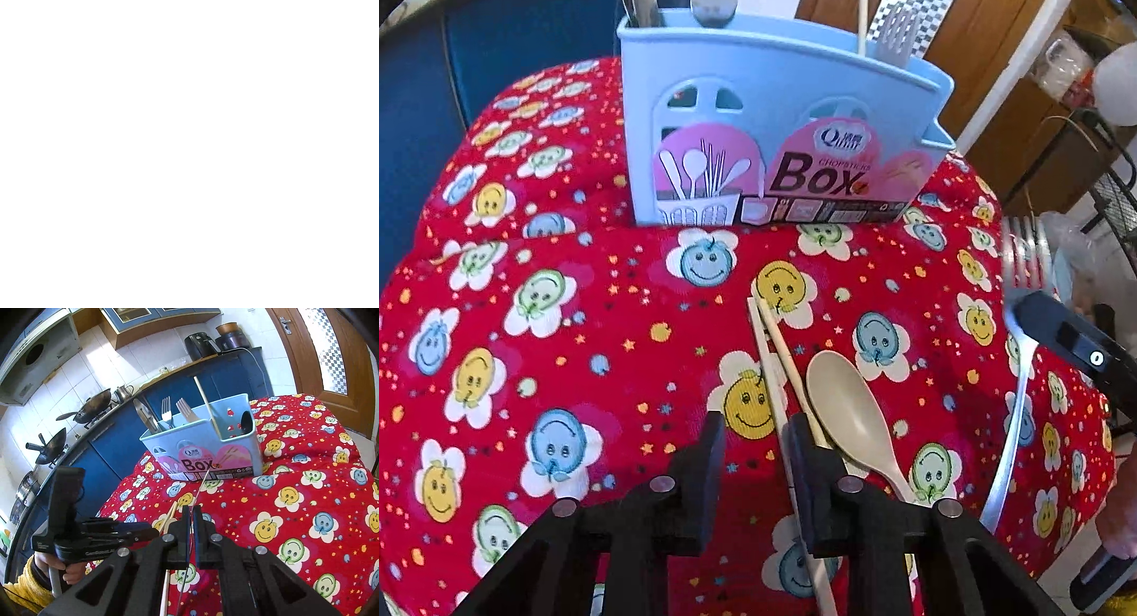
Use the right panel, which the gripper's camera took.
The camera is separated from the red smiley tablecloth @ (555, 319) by 13.0 cm.
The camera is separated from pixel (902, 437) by 13.6 cm.
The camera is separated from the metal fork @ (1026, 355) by 9.9 cm.
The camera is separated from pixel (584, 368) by 12.4 cm.
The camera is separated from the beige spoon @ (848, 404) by 13.2 cm.
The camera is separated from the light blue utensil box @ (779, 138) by 13.5 cm.
